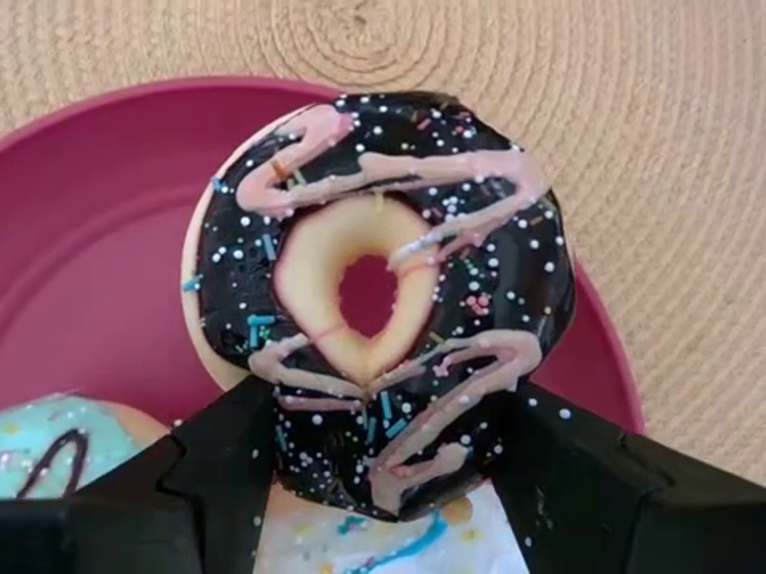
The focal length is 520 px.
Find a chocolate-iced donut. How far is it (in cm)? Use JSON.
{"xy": [388, 295], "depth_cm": 9.9}
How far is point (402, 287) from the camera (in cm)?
9.2
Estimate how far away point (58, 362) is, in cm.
13.4
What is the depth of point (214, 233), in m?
0.099
